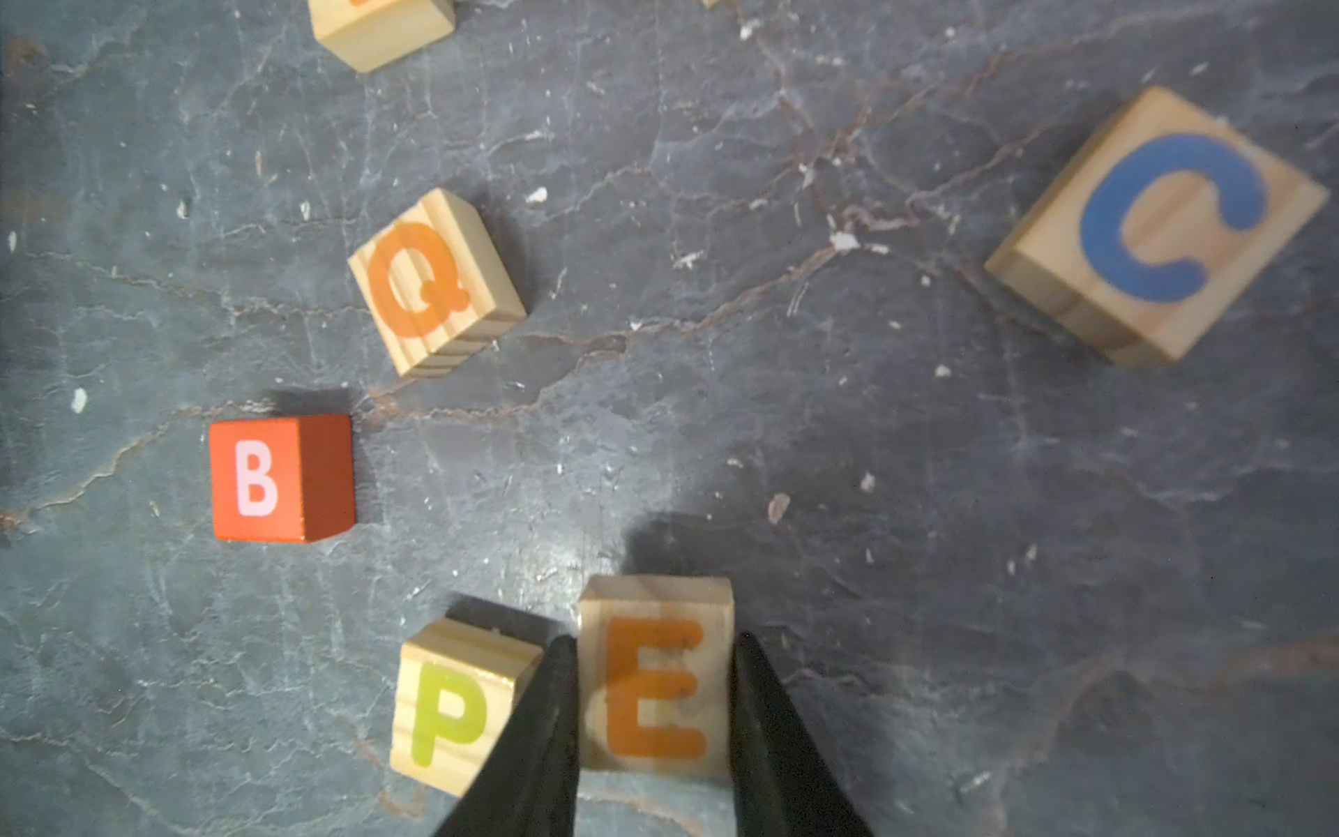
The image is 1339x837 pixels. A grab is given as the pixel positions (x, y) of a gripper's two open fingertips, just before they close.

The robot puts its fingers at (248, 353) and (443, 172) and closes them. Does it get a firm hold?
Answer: No

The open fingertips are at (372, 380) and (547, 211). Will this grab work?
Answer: Yes

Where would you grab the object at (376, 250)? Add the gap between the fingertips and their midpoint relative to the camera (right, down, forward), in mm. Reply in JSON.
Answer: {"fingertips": [[375, 348], [535, 229]], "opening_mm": 53, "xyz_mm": [-52, -27, 118]}

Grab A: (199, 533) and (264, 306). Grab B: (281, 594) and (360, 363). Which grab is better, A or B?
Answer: B

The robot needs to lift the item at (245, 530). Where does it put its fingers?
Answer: [[197, 472], [416, 495]]

